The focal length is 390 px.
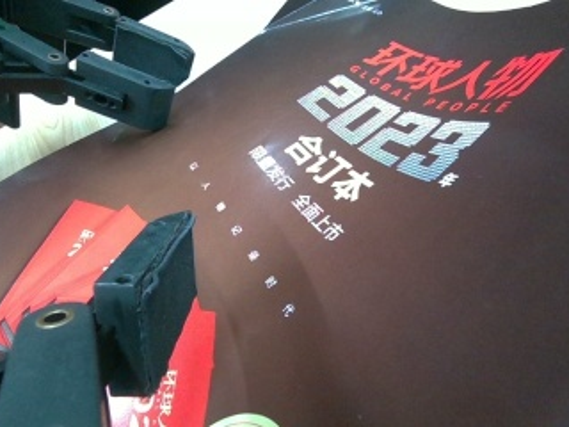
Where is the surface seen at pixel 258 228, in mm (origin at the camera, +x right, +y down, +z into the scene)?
(-9, 5, 134)

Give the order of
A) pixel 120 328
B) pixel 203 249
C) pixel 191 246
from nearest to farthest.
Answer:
pixel 120 328, pixel 191 246, pixel 203 249

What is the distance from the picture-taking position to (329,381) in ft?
0.33

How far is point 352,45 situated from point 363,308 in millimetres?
120

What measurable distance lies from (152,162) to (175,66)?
0.06 meters

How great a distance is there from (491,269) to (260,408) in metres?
0.07

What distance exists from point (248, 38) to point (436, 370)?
257mm

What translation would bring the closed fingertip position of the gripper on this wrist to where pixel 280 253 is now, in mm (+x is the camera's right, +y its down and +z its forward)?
(-8, 7, 14)

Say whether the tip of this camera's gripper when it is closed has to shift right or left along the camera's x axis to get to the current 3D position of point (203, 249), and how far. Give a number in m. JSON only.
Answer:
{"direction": "left", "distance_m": 0.035}

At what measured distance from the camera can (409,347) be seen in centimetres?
10.0

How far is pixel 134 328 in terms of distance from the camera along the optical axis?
0.210ft

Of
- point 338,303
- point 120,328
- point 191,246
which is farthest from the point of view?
point 338,303

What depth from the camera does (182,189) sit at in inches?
6.05

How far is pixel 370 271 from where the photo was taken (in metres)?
0.12

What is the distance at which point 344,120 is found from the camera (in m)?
0.15

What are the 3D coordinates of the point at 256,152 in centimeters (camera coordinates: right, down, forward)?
(-1.1, -2.5, 15.6)

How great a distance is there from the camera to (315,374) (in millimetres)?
102

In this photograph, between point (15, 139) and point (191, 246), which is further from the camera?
point (15, 139)

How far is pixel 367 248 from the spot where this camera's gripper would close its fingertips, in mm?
20

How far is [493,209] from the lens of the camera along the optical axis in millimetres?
115

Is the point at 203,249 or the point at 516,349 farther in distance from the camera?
the point at 203,249

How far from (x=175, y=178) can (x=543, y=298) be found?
5.13 inches

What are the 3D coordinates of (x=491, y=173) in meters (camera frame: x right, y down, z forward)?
(0.065, -0.013, 0.122)

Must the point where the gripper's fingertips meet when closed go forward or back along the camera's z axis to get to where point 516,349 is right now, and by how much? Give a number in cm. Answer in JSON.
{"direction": "back", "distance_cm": 2.0}

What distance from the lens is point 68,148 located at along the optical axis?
18.7 centimetres

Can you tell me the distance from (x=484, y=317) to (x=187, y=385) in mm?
82

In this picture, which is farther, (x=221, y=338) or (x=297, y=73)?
(x=297, y=73)
